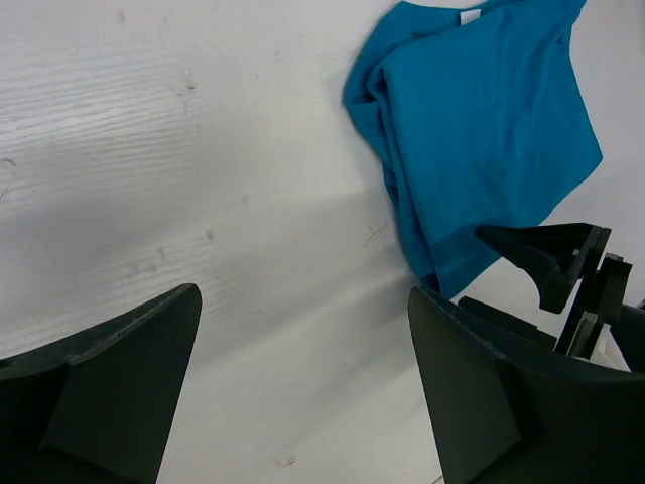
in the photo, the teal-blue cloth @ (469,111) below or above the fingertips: above
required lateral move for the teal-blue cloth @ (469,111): right
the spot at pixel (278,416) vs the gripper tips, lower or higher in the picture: lower
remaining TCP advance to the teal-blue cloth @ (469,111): 201 millimeters
